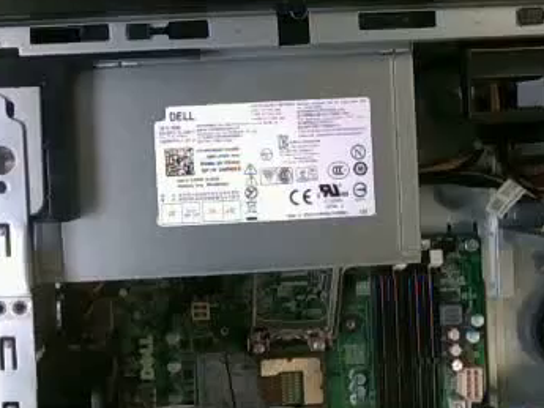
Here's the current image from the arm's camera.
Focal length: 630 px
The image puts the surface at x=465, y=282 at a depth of 39.1 cm.
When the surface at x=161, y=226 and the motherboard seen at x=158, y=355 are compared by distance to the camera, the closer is the surface at x=161, y=226.
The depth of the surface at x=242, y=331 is 37.0 cm.
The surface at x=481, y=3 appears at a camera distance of 22.3 cm.
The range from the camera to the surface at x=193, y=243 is 22.2 cm.
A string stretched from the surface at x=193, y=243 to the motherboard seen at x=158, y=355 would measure 16.4 cm.
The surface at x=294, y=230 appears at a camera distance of 22.8 cm.
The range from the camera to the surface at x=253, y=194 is 22.5 cm.
